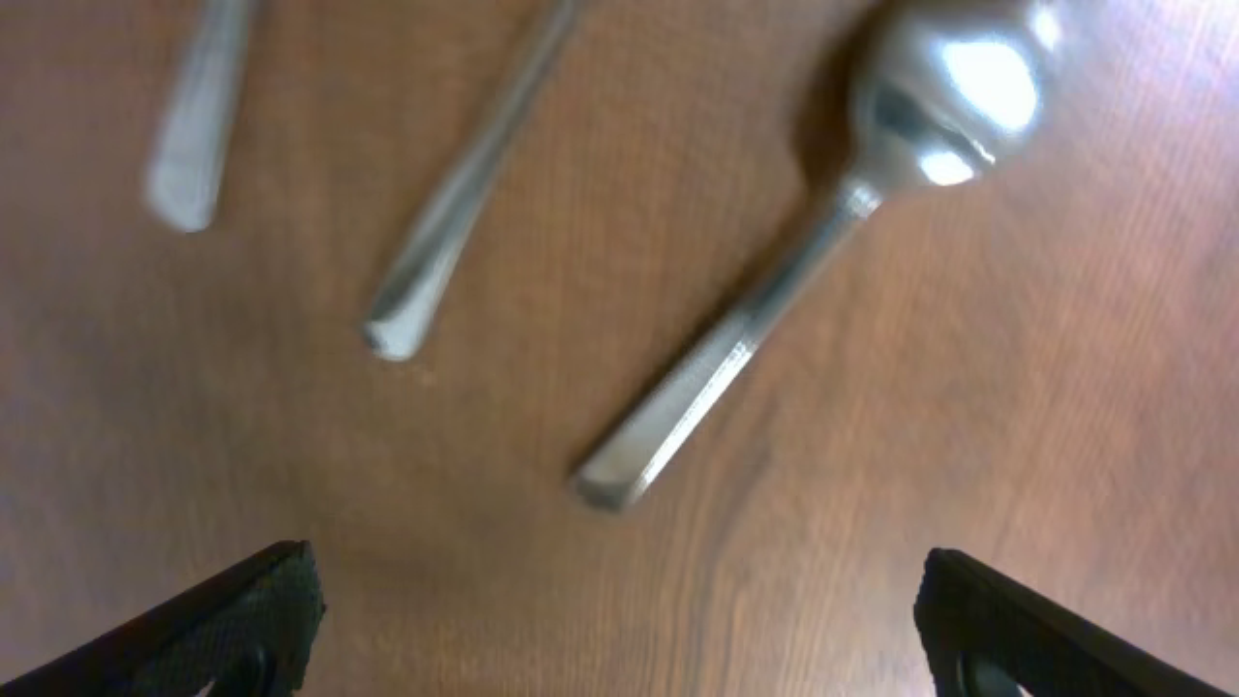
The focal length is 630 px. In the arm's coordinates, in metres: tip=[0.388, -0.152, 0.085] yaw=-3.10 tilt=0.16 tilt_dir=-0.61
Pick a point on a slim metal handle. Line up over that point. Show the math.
Slim metal handle: pixel (626, 463)
Spot straight below the gripper: (655, 362)
Gap right in the image ≈ -0.008 m
Gap up in the image ≈ -0.034 m
Image right, in the arm's axes = (cos(yaw), sin(yaw)) = (cos(-3.10), sin(-3.10)) = (-0.999, -0.042)
Image up, in the arm's axes = (-sin(yaw), cos(yaw)) = (0.042, -0.999)
Move = gap right × image right + gap up × image up = -0.008 × (-0.999, -0.042) + (-0.034) × (0.042, -0.999) = (0.007, 0.034) m
Target = tip + move = (0.388, -0.152) + (0.007, 0.034) = (0.395, -0.118) m
Length of the move = √(0.007² + 0.034²) = 0.035 m
Already lined up (within 0.02 m)? 0.035 ≥ 0.02, so no
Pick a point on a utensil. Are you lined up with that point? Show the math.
Utensil: pixel (190, 151)
Spot straight below the gripper: (655, 362)
Gap right in the image ≈ -0.134 m
Gap up in the image ≈ 0.058 m
Image right, in the arm's axes = (cos(yaw), sin(yaw)) = (cos(-3.10), sin(-3.10)) = (-0.999, -0.042)
Image up, in the arm's axes = (-sin(yaw), cos(yaw)) = (0.042, -0.999)
Move = gap right × image right + gap up × image up = -0.134 × (-0.999, -0.042) + 0.058 × (0.042, -0.999) = (0.136, -0.052) m
Target = tip + move = (0.388, -0.152) + (0.136, -0.052) = (0.524, -0.204) m
Length of the move = √(0.136² + (-0.052)²) = 0.146 m
Lined up (within 0.02 m)? 0.146 ≥ 0.02, so no
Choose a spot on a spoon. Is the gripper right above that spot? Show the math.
Spoon: pixel (953, 70)
Spot straight below the gripper: (655, 362)
Gap right in the image ≈ 0.069 m
Gap up in the image ≈ 0.077 m
Image right, in the arm's axes = (cos(yaw), sin(yaw)) = (cos(-3.10), sin(-3.10)) = (-0.999, -0.042)
Image up, in the arm's axes = (-sin(yaw), cos(yaw)) = (0.042, -0.999)
Move = gap right × image right + gap up × image up = 0.069 × (-0.999, -0.042) + 0.077 × (0.042, -0.999) = (-0.066, -0.080) m
Target = tip + move = (0.388, -0.152) + (-0.066, -0.080) = (0.322, -0.232) m
Length of the move = √((-0.066)² + (-0.080)²) = 0.104 m
Lined up (within 0.02 m)? 0.104 ≥ 0.02, so no
